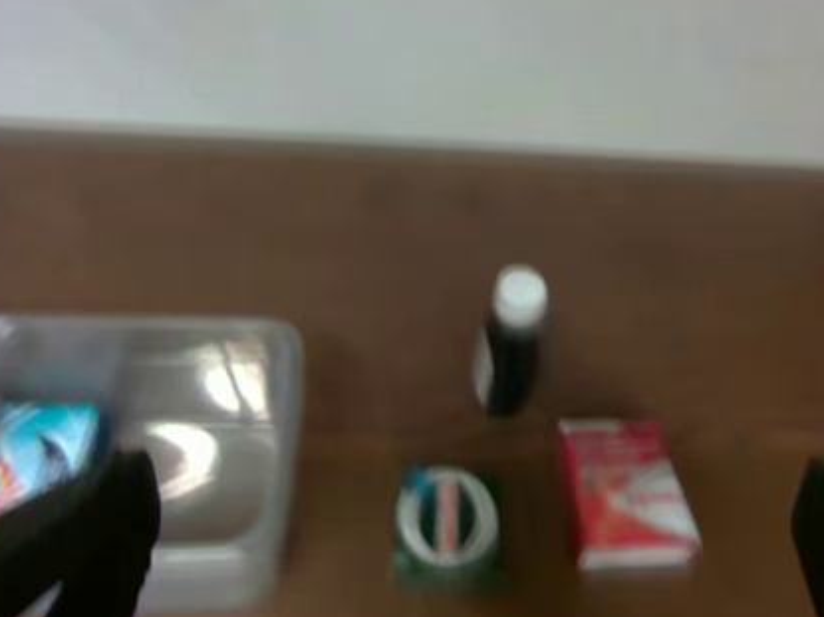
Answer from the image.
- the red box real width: 0.068 m
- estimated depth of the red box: 0.372 m
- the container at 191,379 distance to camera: 0.384 m
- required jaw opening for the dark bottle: 0.037 m
